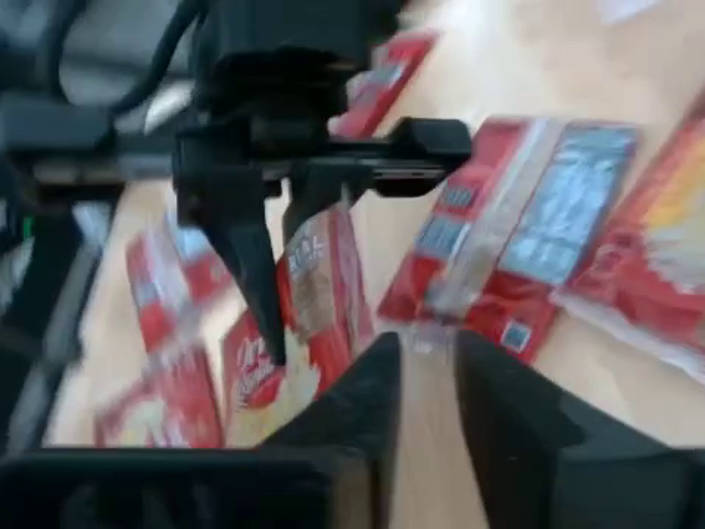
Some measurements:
### how much do we shift the wrist sideways to center the fingers on the red popcorn bag seen at 518,208
Options: 72 mm left | 72 mm right
72 mm right

### how far is the red popcorn bag seen at 518,208 in front of gripper along the direction its pointing
Options: 181 mm | 116 mm
181 mm

